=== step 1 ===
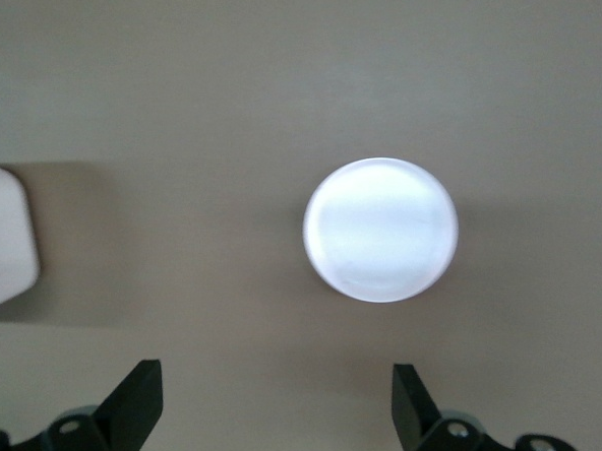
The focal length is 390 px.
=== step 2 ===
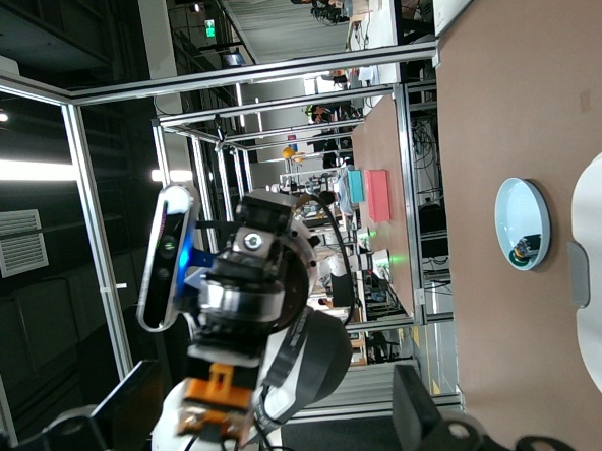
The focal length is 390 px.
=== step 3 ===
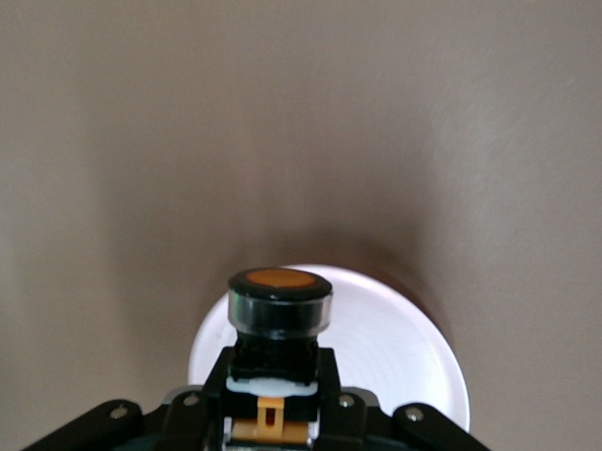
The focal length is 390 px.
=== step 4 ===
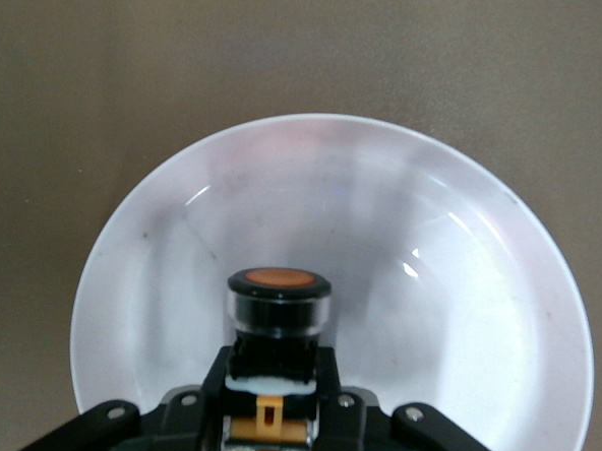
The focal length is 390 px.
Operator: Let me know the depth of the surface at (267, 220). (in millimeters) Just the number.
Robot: 146
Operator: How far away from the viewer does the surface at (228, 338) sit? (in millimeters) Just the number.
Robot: 154
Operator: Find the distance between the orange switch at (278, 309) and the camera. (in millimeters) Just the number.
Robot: 116
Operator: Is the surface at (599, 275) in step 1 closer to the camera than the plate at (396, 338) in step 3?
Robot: no
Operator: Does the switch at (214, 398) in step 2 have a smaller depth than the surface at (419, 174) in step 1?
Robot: yes
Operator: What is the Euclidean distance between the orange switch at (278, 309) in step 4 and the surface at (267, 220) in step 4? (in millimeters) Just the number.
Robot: 40
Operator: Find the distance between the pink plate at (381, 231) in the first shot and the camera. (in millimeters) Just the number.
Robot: 499
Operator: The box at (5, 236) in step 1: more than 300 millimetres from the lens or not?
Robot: yes
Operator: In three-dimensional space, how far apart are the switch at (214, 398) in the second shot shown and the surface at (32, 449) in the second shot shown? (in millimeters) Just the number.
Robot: 242
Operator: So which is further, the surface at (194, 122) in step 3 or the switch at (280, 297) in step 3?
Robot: surface at (194, 122) in step 3
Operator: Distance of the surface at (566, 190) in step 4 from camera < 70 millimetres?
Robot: no
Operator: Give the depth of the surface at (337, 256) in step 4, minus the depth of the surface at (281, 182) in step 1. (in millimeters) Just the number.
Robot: -374
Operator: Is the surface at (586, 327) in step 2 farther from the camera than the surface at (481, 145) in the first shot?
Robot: no
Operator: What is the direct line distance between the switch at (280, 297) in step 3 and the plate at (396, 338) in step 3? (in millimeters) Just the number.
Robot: 148
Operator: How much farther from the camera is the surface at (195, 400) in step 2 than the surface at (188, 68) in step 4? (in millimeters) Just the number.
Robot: 181
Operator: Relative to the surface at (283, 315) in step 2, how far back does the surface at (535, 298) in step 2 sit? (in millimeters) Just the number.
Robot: 367
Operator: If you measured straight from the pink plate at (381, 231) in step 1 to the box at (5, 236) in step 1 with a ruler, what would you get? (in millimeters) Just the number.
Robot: 512
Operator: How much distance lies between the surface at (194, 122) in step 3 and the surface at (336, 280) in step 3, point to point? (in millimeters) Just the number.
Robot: 143
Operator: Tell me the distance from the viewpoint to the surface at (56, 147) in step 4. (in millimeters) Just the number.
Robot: 157
